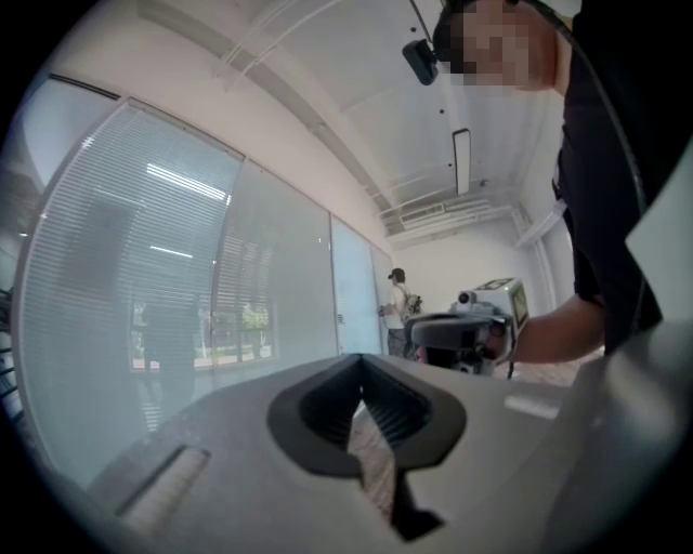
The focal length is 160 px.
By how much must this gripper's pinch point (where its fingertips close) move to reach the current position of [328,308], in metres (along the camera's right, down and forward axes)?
(-0.201, 0.260, 1.319)

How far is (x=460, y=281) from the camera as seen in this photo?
2658 millimetres

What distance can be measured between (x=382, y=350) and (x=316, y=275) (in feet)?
4.720

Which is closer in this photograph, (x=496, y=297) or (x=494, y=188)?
(x=496, y=297)

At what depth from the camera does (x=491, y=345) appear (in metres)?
0.147

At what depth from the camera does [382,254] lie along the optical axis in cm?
278.1

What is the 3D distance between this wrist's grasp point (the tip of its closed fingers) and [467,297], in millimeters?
200

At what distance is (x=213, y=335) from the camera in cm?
66.2

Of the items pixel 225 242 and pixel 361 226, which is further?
pixel 361 226

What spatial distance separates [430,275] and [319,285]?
2.420 metres

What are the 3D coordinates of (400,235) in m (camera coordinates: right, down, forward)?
(1.014, -0.786, 3.206)

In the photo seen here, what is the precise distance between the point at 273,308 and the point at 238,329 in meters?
0.257

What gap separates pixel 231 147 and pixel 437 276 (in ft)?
11.185

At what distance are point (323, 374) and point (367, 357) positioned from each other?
3.3cm

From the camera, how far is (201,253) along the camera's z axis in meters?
0.688

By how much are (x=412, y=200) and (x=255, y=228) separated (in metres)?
2.727

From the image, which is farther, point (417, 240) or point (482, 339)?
point (417, 240)

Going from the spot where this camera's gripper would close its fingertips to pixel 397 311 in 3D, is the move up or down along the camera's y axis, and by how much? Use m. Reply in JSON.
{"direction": "down", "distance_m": 0.371}

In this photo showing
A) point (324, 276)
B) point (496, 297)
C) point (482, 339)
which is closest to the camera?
point (482, 339)

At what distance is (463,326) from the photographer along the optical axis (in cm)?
13.2

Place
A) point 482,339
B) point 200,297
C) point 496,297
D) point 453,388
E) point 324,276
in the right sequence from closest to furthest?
point 453,388 < point 482,339 < point 496,297 < point 200,297 < point 324,276

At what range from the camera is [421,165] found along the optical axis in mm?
2120

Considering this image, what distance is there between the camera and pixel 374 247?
2.525 meters

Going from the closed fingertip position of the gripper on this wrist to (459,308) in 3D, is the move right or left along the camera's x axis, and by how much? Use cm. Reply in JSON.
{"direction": "right", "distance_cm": 15.7}

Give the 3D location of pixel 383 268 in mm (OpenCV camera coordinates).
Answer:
(559, -83, 2685)

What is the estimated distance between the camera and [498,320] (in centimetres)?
14.6

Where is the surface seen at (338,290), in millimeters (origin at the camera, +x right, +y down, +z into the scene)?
(-117, 164, 1591)
